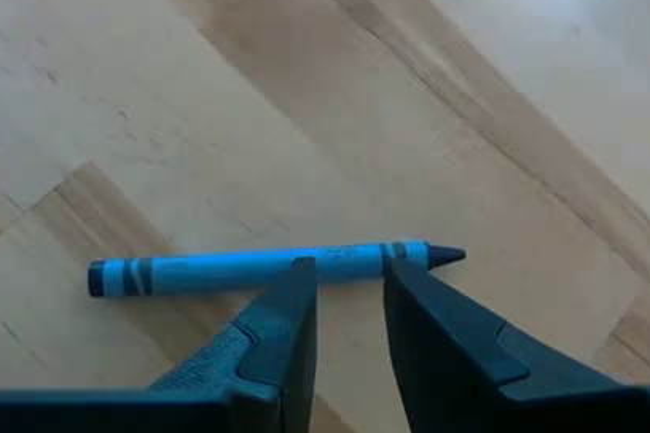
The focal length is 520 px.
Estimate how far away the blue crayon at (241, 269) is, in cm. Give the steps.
Real size ≈ 9.2 cm
Opposite edges: (88, 279), (464, 256)
Size in the image = sqrt((464 - 88)^2 + (279 - 256)^2) = 377 px
Depth = focal length * real size / size in the image = 520 * 9.2 / 377 = 12.7 cm
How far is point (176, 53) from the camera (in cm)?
14.0
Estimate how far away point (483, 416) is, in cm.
6.4
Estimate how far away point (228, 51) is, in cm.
14.2
